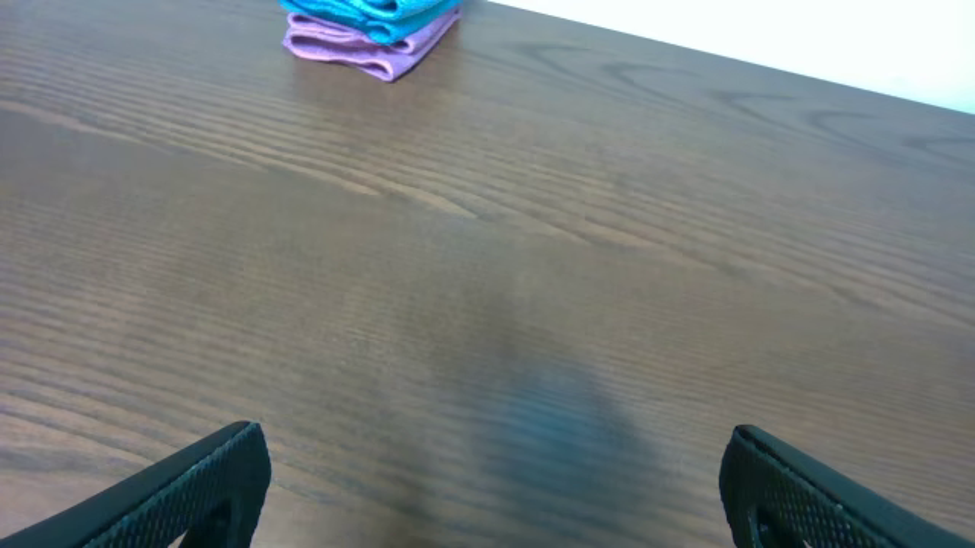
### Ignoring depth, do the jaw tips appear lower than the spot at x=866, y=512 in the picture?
no

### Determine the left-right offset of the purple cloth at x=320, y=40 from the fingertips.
left 0.141 metres

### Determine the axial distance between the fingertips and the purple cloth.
approx. 0.379 metres

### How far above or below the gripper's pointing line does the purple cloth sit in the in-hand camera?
up 0.067 metres

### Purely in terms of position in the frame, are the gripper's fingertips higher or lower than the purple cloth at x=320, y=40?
lower

